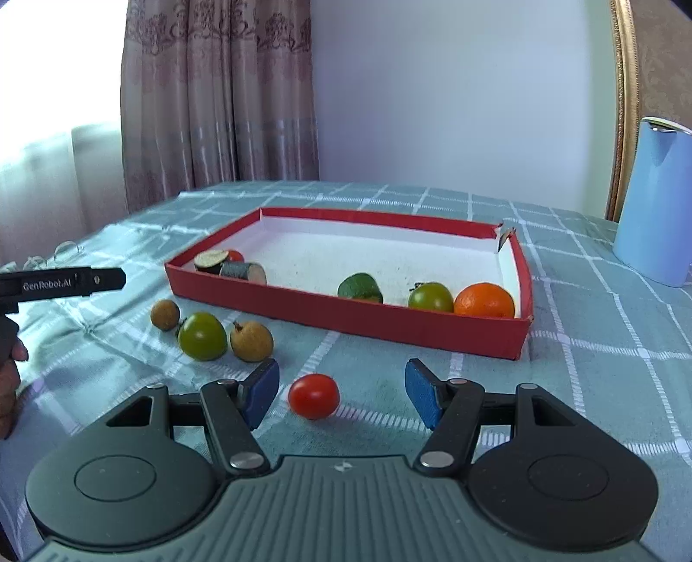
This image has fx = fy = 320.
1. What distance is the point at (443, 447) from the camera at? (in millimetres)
Looks like 60 millimetres.
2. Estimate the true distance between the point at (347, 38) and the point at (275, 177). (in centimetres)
About 69.8 centimetres, straight-line.
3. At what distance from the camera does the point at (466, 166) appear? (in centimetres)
Around 104.9 centimetres.
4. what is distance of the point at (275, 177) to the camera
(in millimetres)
About 1320 millimetres.
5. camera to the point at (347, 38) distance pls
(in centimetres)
Close to 105.9 centimetres.
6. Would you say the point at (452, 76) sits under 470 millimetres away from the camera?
No
